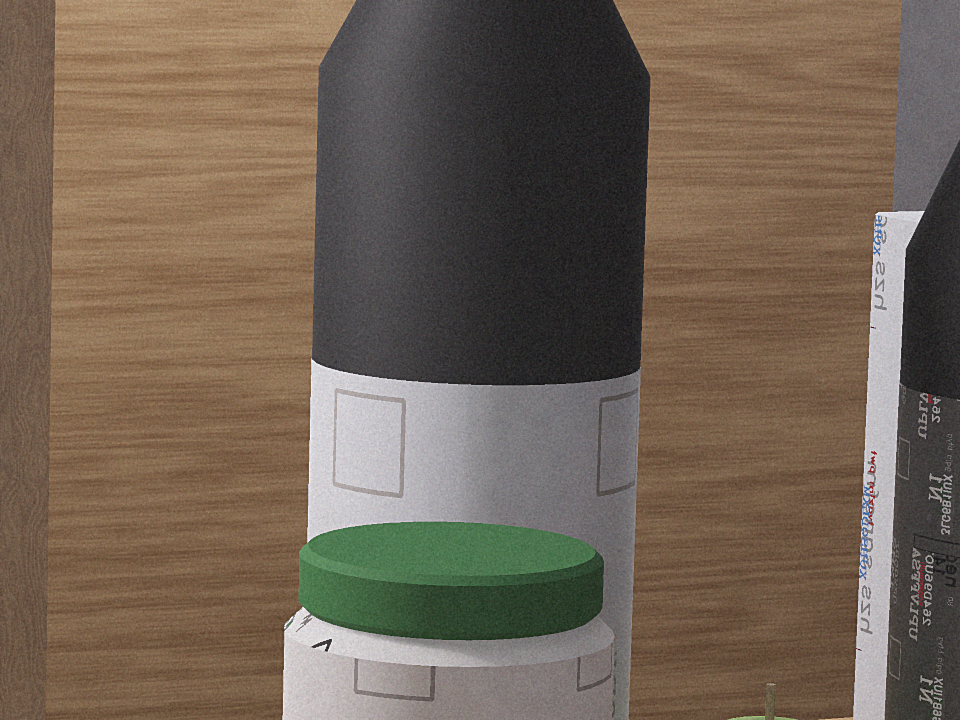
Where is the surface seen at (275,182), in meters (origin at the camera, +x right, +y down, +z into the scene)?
(-0.133, -0.115, 2.487)

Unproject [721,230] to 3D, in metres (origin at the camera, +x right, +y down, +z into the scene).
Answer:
(0.166, -0.089, 2.623)

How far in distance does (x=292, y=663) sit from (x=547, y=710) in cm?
6.2

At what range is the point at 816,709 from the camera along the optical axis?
2.706m

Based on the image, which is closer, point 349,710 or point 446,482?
point 349,710

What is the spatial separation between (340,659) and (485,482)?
0.393 ft

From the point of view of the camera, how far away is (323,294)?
1.005 meters

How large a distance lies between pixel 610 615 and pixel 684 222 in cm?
161.2

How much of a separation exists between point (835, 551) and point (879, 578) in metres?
1.550

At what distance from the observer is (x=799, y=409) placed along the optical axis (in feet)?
8.750

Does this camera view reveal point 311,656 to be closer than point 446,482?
Yes

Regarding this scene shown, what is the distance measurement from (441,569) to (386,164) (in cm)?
14.4

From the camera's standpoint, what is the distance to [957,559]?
3.357 feet

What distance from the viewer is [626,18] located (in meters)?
2.572

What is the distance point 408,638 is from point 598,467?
0.457 feet

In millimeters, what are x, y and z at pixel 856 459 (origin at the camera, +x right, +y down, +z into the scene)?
(265, 70, 2691)

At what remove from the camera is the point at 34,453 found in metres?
2.480

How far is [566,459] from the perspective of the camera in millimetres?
991

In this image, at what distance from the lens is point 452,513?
3.234 ft

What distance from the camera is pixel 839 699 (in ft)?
8.899
